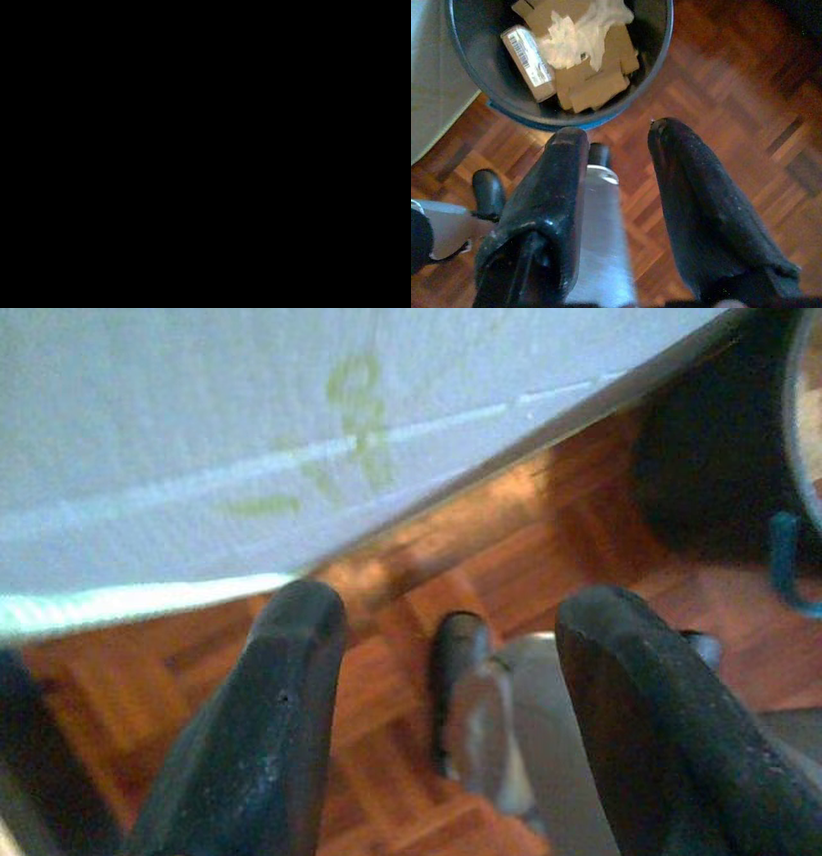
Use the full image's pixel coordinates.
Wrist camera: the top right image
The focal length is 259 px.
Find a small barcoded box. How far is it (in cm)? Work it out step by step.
Location: (528, 57)
Edge pixels: (512, 27), (550, 96)
Span in pixels = sqrt((550 - 512)^2 + (96 - 27)^2) = 79 px
Actual span: about 13.3 cm
Depth = focal length * actual span / span in pixels = 259 * 13.3 / 79 = 43.6 cm
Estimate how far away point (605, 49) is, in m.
0.484
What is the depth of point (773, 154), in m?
0.681
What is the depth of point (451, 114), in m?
0.613
